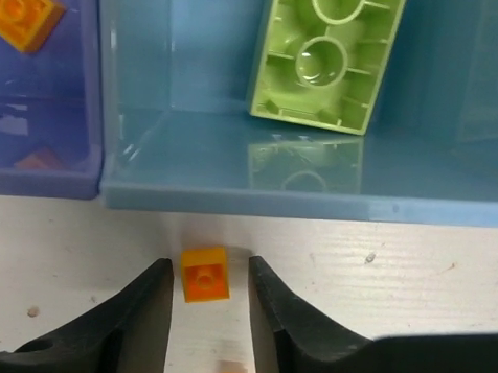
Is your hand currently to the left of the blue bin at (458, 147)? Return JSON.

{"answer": true}

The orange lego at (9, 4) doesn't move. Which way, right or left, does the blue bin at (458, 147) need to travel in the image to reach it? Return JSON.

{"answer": "left"}

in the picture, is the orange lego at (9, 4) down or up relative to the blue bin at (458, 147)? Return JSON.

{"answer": "up"}

